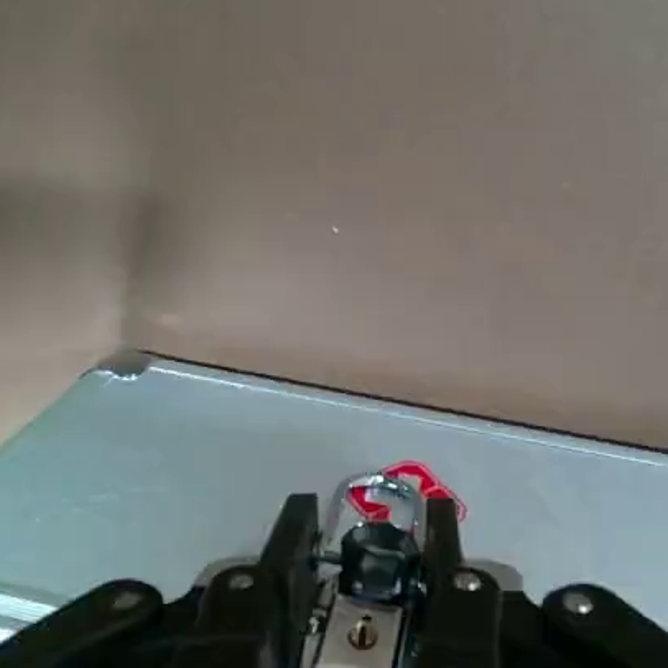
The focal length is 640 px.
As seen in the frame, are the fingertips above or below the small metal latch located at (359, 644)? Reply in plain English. In the frame, the fingertips are above the small metal latch located at (359, 644).
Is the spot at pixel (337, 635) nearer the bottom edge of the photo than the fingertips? Yes.
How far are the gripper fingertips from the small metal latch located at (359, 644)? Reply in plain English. Distance from the fingertips to the small metal latch located at (359, 644): 35 millimeters.
